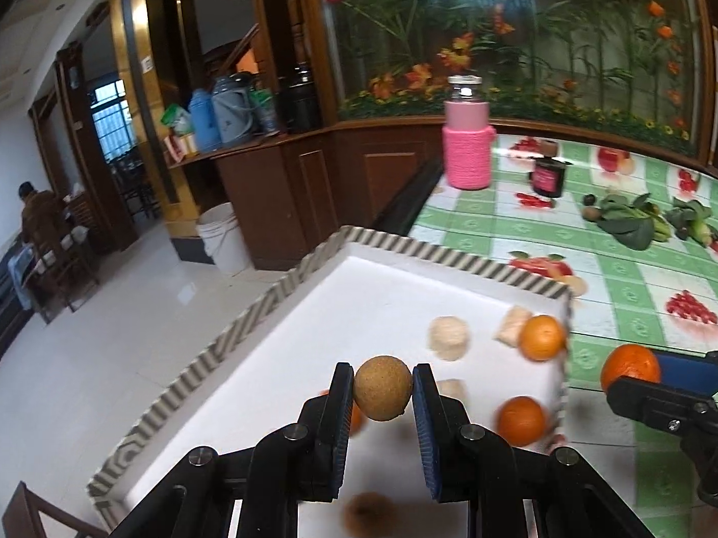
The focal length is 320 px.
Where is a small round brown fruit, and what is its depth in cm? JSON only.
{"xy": [383, 388], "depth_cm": 10.8}
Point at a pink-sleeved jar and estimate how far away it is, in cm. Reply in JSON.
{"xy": [467, 142], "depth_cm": 42.2}
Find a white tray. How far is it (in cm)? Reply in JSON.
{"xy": [334, 293], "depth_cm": 28.7}
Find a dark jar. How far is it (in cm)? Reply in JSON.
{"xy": [547, 177], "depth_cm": 42.3}
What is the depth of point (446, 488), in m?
0.067
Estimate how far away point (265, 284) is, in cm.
164.4
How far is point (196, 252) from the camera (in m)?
1.886
